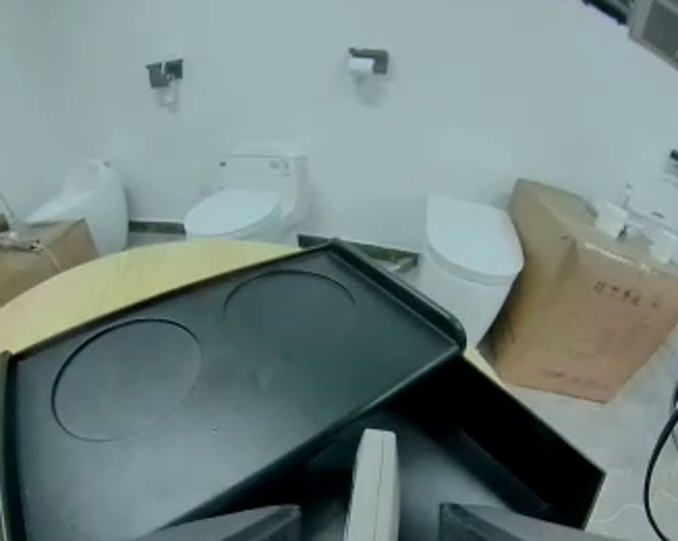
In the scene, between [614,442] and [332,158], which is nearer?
[614,442]

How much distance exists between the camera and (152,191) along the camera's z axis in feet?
8.22

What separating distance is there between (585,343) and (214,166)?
2513 mm

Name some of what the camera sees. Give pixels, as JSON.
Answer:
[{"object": "open black container", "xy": [538, 446]}]

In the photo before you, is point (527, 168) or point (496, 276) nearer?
point (496, 276)

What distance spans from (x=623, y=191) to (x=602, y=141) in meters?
0.35

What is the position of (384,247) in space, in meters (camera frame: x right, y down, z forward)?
(0.317, -0.167, 2.235)

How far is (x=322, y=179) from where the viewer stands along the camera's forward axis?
84.05 inches

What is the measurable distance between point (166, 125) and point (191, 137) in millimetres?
239

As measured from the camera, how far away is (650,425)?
3.452 ft

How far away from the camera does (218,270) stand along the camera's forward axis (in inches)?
16.13

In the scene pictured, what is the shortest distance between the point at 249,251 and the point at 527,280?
1.25m

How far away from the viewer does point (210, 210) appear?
5.022 feet

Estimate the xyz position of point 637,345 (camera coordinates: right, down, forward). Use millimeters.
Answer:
(1305, 244, 994)

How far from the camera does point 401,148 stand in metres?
1.92

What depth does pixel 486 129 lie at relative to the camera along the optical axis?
172.9cm

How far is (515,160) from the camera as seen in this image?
5.727ft

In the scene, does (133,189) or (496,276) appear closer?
(496,276)
